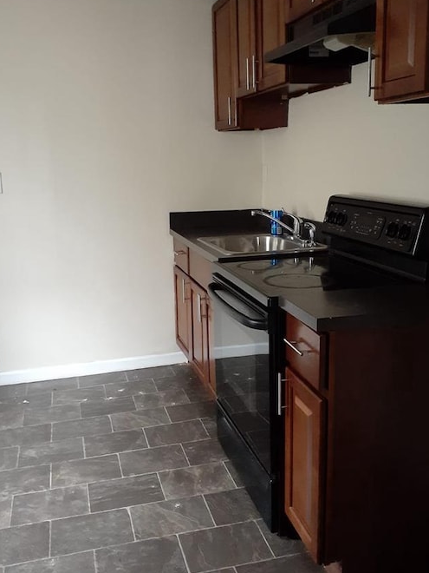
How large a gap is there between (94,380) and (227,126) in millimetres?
1743

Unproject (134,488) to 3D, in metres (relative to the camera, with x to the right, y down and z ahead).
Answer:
(-0.33, 0.84, 2.47)

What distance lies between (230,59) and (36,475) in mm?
2341

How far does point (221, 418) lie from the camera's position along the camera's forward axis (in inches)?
106

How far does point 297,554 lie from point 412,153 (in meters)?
1.49

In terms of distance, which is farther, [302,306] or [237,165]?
[237,165]

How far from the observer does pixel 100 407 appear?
330cm

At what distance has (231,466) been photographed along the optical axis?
260cm

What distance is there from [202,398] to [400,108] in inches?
74.9

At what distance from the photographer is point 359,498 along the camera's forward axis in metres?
1.75

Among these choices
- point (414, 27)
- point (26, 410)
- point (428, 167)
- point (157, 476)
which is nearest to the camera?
point (414, 27)

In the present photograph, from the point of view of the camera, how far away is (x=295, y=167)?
331 centimetres

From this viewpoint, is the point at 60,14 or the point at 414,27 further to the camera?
the point at 60,14

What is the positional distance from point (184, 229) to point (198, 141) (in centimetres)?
56

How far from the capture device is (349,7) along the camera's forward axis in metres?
1.94

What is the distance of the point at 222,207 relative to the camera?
12.5ft

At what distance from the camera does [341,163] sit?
2.75 meters

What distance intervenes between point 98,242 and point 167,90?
1016 millimetres

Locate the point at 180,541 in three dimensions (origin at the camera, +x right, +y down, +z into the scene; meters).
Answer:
(-0.12, 0.91, 2.11)

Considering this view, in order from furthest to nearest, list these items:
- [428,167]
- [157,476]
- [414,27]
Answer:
1. [157,476]
2. [428,167]
3. [414,27]

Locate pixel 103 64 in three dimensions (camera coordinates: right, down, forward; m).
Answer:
(-0.65, -1.30, 3.48)

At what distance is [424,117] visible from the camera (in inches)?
81.6

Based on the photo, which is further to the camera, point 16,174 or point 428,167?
point 16,174
